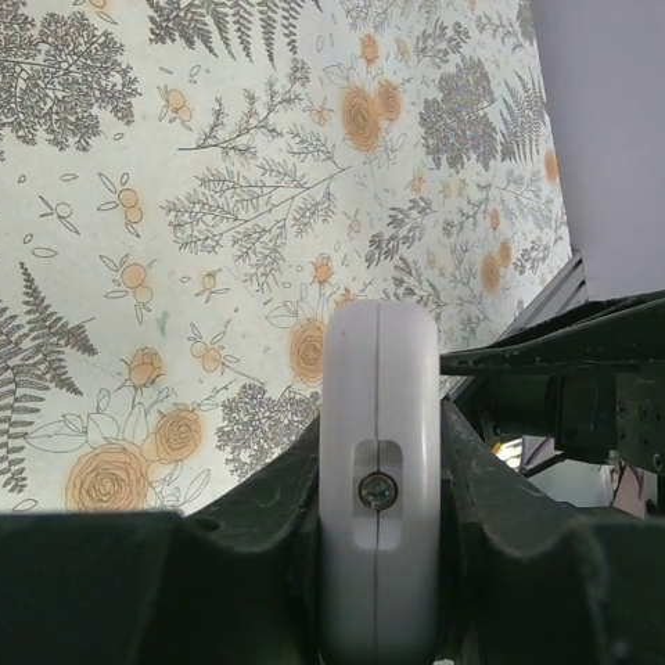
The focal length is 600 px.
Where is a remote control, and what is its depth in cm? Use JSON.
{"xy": [378, 374], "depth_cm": 8.1}
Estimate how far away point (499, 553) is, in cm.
6.5
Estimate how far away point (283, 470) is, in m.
0.10
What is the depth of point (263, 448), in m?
0.35
